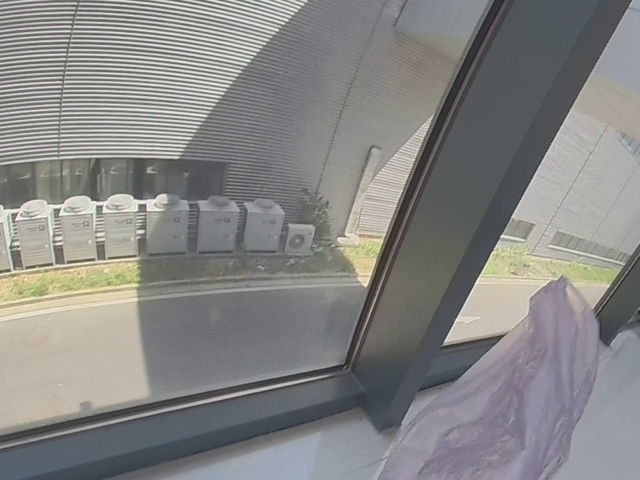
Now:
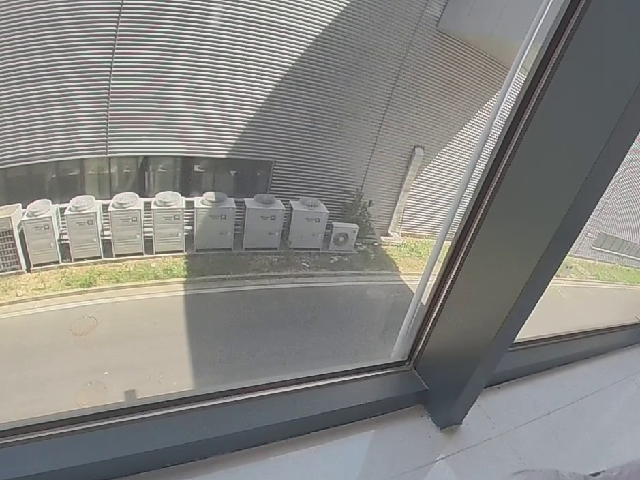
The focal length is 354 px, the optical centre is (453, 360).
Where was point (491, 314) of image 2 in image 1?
[420, 315]
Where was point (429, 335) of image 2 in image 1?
[364, 337]
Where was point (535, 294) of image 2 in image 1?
[462, 293]
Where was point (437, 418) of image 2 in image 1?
[375, 420]
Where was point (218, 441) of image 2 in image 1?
[161, 452]
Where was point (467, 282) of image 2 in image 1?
[398, 289]
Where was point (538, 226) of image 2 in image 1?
[461, 234]
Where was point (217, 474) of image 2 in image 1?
out of view
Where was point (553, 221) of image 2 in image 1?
[475, 228]
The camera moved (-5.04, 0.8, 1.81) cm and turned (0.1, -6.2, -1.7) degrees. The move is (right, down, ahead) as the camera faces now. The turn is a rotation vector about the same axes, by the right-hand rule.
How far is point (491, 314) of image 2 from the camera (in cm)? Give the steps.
In image 1: (420, 315)
Lens distortion: small
With the camera's turn undone = (420, 315) rotated by (-0.1, 6.2, 1.7) degrees = (460, 315)
Parallax in x = 460 - 491 = -31 px
Pixels from centre = 460 - 453 = 7 px
Depth = (focal length * move right - pixels from centre * move ahead) / parallax = (354 * (-5.04) - 7 * 1.81) / (-31) = (-1784.16 - 12.67) / (-31) = -1796.83 / (-31) = 58.0 cm
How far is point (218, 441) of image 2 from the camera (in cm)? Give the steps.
In image 1: (161, 452)
Lens distortion: too large to triangulate
Depth by eye: about 49.2 cm
